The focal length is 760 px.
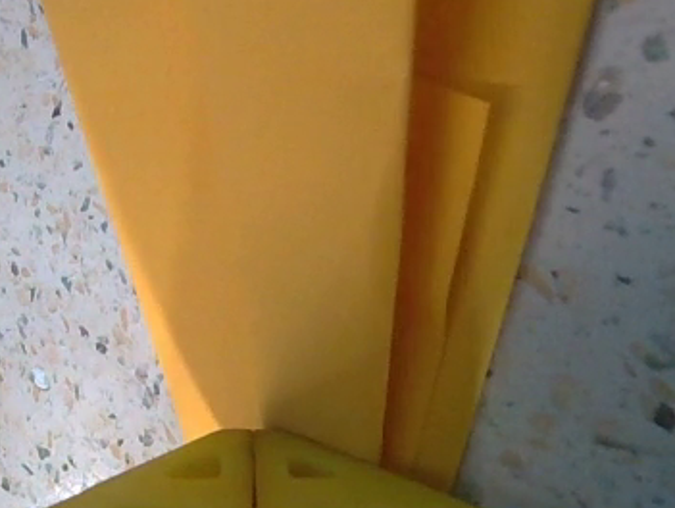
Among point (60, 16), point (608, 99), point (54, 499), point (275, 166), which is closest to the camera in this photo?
point (608, 99)

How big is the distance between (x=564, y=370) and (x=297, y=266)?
31 mm

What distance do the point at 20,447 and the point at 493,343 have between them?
9.9cm

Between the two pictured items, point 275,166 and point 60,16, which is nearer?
point 275,166

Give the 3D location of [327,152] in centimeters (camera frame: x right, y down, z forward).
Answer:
(-0.1, -1.1, 8.3)

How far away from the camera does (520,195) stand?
0.072 m

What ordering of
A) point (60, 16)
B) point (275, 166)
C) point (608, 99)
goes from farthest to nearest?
point (60, 16), point (275, 166), point (608, 99)

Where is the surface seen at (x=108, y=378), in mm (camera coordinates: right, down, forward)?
(-36, 20, 117)

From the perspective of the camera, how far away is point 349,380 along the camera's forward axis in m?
0.087

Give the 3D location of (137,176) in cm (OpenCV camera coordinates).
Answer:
(-2.8, -1.1, 10.4)

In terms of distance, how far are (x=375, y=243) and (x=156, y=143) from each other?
38mm

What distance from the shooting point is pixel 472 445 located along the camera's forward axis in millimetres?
80

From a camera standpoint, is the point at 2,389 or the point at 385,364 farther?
the point at 2,389

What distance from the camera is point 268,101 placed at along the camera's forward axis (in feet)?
0.285

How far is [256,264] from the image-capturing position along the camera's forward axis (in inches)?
3.62

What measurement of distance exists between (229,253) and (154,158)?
19 millimetres

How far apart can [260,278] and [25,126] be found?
5.8cm

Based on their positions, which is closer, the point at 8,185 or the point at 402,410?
the point at 402,410

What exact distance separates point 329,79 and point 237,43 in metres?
0.015

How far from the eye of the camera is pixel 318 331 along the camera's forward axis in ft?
0.288

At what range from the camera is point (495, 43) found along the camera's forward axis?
70mm

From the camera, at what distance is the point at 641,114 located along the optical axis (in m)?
0.065

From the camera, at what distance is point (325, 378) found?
88 millimetres
